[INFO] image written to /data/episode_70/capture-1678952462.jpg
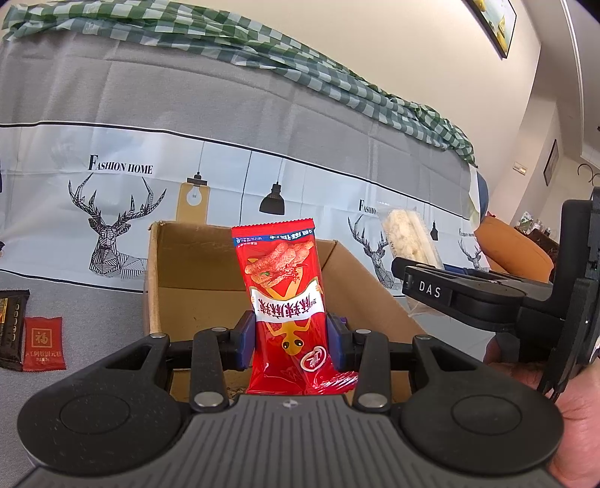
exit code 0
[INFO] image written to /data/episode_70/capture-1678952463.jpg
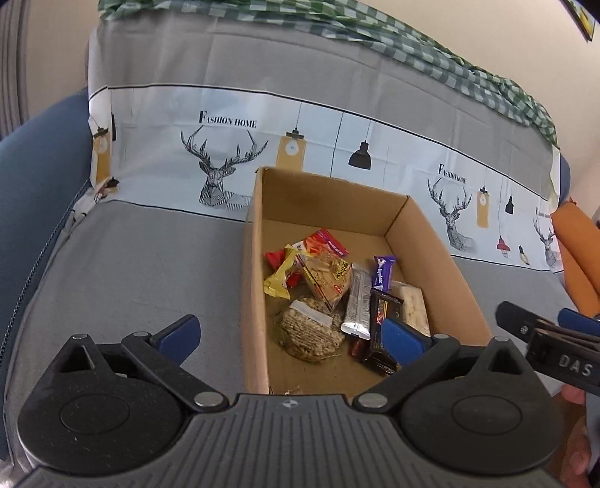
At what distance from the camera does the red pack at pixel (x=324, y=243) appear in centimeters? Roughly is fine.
About 46cm
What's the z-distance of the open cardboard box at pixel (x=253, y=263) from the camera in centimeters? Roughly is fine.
About 28cm
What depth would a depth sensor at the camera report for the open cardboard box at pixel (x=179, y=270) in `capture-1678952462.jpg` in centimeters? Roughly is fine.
About 35cm
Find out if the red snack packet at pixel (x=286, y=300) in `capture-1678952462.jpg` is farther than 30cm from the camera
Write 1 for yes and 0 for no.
0
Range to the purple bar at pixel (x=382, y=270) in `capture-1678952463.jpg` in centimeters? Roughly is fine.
About 43cm
